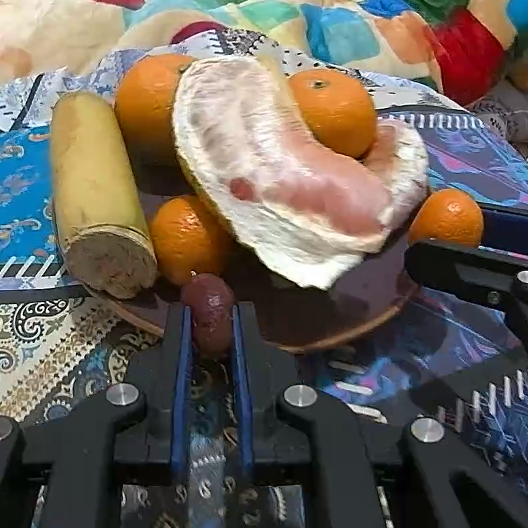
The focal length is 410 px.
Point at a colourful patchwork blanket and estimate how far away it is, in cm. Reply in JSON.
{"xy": [347, 7], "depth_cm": 58.2}
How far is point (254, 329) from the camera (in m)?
0.106
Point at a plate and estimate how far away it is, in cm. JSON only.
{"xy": [374, 316], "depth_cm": 14.5}
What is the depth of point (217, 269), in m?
0.156
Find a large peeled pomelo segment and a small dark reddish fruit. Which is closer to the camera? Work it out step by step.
Large peeled pomelo segment: at (280, 175), depth ≈ 14.0 cm
Small dark reddish fruit: at (208, 312), depth ≈ 11.9 cm
Depths: 11.9 < 14.0
Closer: small dark reddish fruit
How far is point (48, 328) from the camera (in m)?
0.162
